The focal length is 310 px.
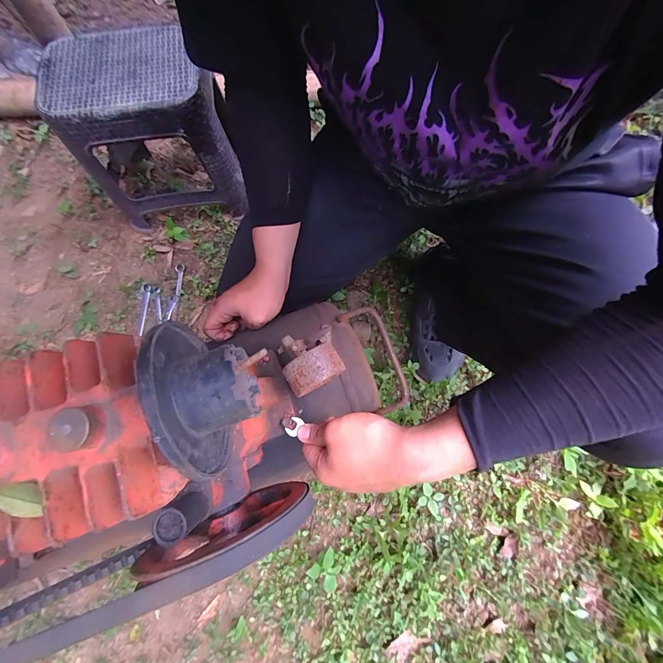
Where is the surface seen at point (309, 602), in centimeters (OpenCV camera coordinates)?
(-3.9, 49.0, 55.8)

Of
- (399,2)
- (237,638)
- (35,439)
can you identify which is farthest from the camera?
(237,638)

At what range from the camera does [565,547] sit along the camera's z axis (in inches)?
22.40

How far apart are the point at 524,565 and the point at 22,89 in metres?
1.52

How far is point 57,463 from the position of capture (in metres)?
0.14

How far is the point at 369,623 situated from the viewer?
55.2 cm

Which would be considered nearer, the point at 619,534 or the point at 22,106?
the point at 619,534

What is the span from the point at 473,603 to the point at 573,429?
54.9cm

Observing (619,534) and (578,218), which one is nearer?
(578,218)

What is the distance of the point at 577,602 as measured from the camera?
0.54m

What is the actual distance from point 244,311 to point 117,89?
0.45m

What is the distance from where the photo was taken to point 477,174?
11.38 inches

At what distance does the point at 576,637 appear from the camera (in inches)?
20.43

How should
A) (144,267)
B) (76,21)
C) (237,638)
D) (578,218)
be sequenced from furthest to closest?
(76,21) > (144,267) > (237,638) > (578,218)

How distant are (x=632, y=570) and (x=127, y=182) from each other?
1.36 meters

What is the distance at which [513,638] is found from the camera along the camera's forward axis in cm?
53.2

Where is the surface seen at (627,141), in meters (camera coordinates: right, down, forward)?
(0.319, -0.204, 0.333)

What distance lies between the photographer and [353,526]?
59.8cm

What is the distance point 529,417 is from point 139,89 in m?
0.71

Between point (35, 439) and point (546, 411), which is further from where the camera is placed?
point (546, 411)

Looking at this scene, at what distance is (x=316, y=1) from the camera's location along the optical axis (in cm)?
22.0

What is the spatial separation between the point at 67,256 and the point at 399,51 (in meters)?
0.90

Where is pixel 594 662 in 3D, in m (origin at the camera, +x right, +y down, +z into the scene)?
(0.432, 0.544, 0.508)
